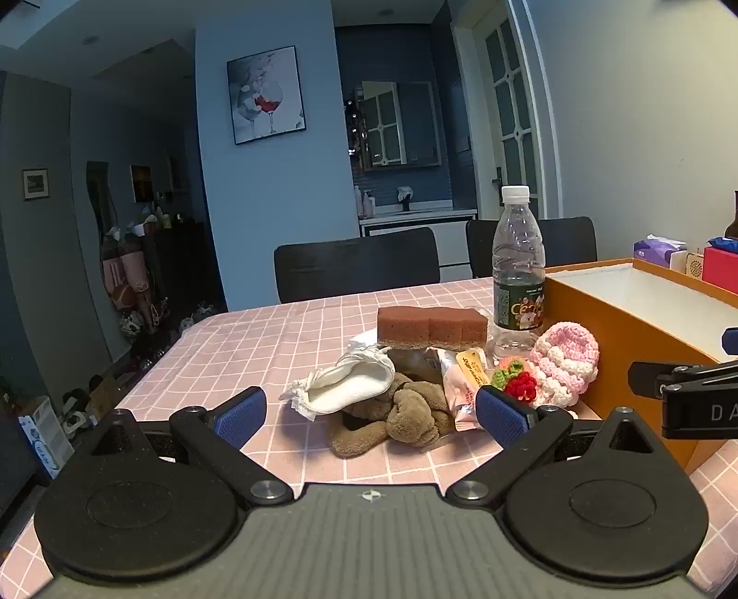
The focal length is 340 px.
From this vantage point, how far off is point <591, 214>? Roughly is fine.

approx. 1050 millimeters

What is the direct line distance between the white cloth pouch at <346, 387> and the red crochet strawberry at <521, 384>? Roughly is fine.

approx. 166 millimeters

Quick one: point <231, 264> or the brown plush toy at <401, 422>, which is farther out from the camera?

point <231, 264>

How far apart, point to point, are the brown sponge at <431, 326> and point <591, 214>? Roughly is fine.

approx. 1087 millimeters

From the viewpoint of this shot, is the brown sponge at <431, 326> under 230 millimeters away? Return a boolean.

false

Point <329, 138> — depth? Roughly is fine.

approx. 1847 millimeters

